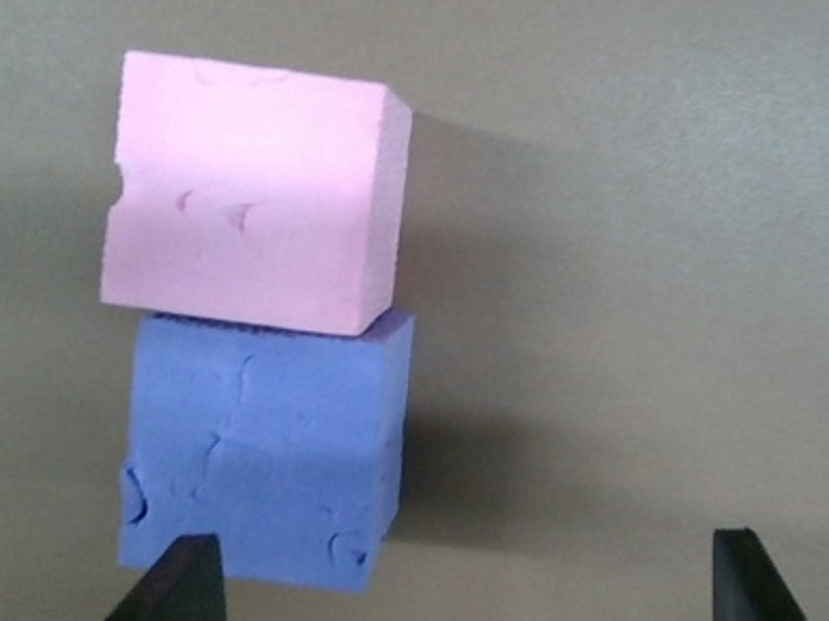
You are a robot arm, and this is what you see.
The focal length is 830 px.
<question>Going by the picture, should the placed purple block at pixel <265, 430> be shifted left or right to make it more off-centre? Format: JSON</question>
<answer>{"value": "left"}</answer>
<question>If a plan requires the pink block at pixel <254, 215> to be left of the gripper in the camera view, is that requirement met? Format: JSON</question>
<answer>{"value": "yes"}</answer>
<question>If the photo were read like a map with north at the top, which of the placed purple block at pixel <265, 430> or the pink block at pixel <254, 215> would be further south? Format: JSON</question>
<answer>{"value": "the placed purple block"}</answer>
